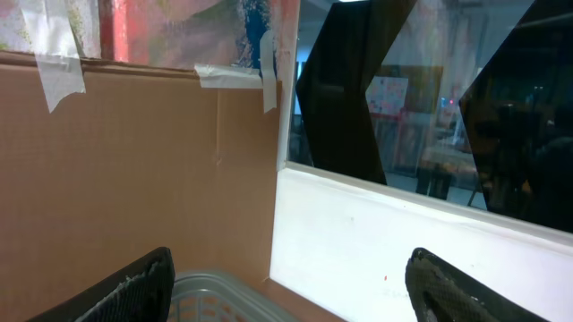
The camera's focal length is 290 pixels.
Along the gripper's own axes, the grey basket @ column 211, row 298 is offset from the fingertips by one hundred twenty-six millimetres left, three hundred forty-one millimetres down and two hundred fifty-seven millimetres forward.
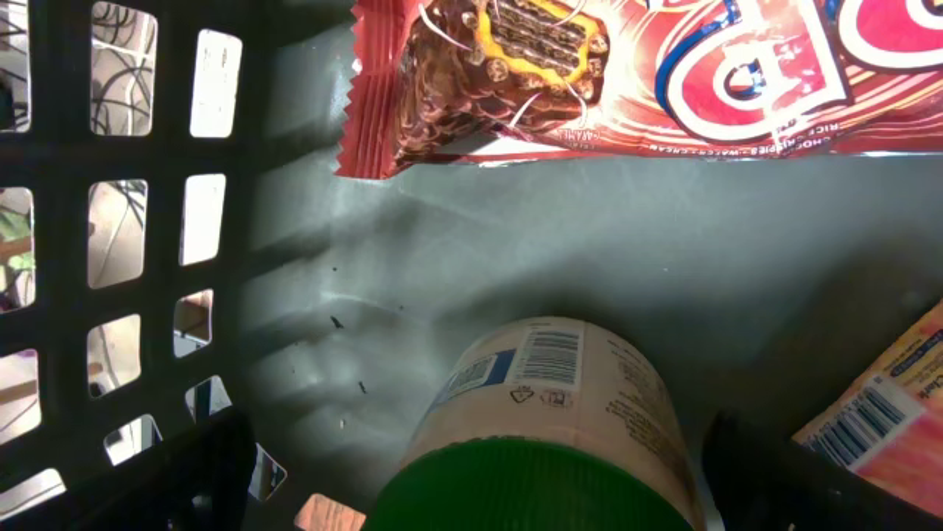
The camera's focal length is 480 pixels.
Along the gripper's own axes, the red snack packet @ column 663, row 78 is offset from the fingertips by forty-one millimetres right, sixty-three millimetres up and thirty-seven millimetres forward.
